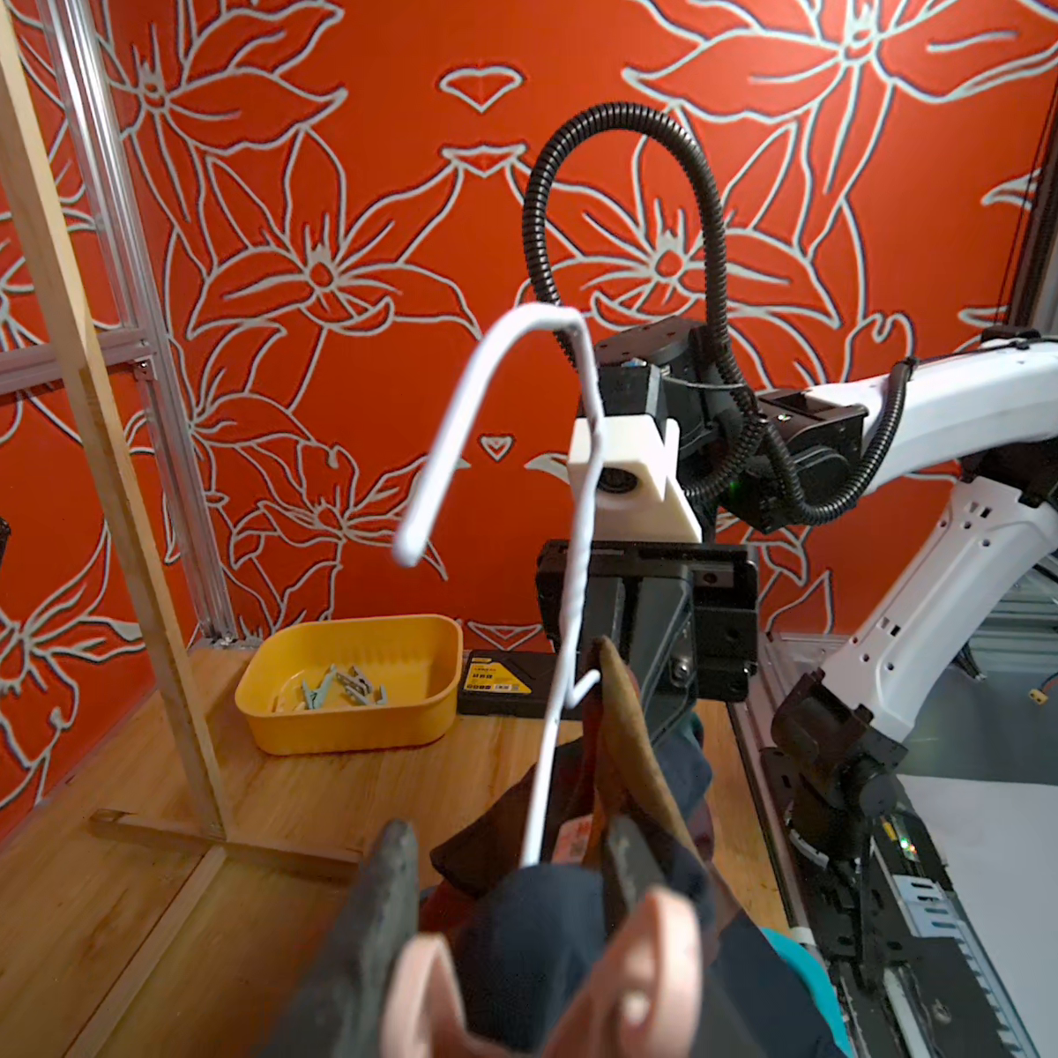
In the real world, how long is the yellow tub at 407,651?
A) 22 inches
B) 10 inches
B
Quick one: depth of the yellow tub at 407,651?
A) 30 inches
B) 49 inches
A
